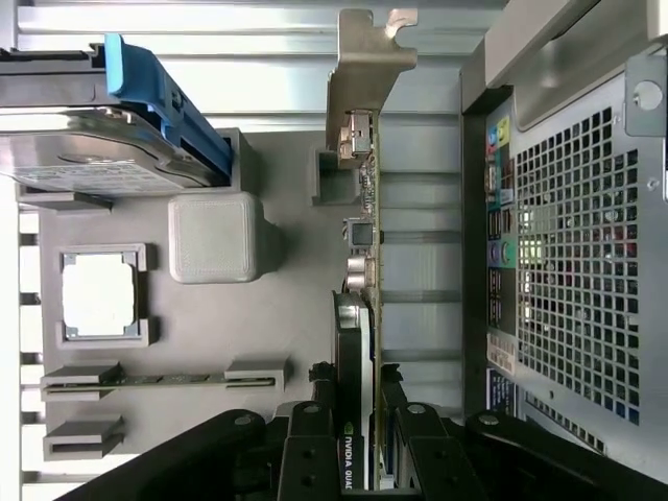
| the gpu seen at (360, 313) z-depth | 0.14m |
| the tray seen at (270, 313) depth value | 0.27m |
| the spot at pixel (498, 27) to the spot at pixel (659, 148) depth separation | 0.08m |
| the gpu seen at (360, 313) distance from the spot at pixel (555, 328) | 0.10m |
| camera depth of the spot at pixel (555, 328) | 0.18m |
